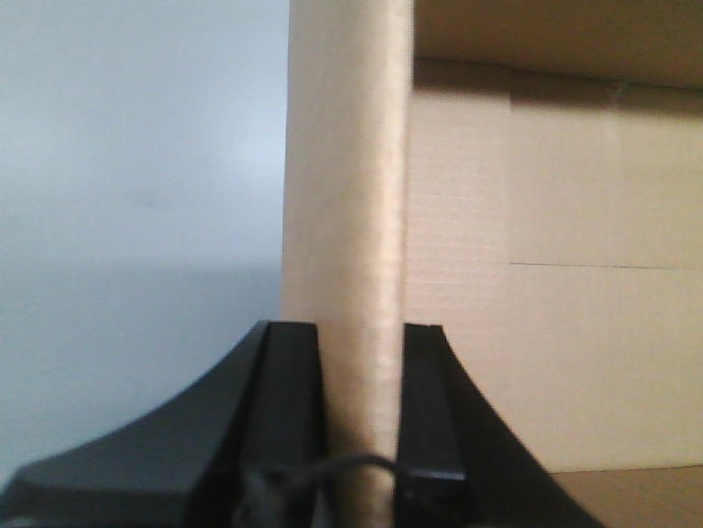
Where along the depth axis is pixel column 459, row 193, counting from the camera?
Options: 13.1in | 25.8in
13.1in
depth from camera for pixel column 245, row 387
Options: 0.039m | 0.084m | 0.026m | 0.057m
0.084m
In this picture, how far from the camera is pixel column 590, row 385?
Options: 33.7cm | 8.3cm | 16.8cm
33.7cm
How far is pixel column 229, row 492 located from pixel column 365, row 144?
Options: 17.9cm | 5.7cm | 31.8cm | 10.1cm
5.7cm
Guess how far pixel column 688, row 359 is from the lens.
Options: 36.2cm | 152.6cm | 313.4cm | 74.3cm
36.2cm
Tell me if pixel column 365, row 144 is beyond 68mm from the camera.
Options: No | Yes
Yes
